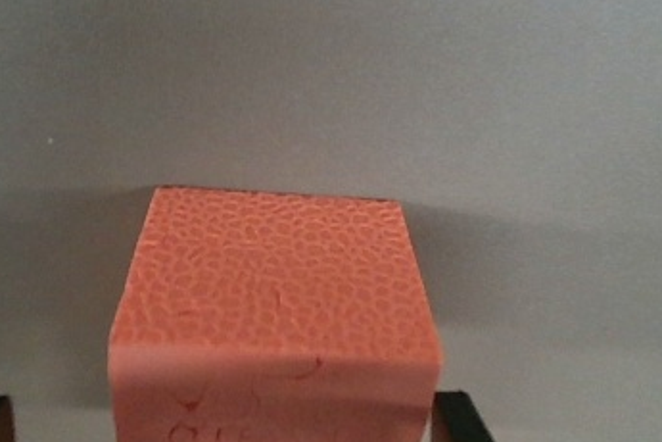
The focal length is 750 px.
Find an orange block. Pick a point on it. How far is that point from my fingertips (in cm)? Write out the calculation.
Where the fingertips would meet: at (224, 412), depth ≈ 16.4 cm
Orange block: at (275, 358), depth ≈ 12.9 cm
Forward = object depth - fingertip depth = 12.9 - 16.4 = -3.5 cm
Right of the fingertips ≈ 1.1 cm
Down from the fingertips ≈ -2.2 cm
Straight-line distance = √(forward² + right² + down²) = √((-3.5)² + 1.1² + (-2.2)²) = 4.3 cm
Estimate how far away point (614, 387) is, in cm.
20.4
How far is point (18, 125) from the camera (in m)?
0.176
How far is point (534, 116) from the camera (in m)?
0.173
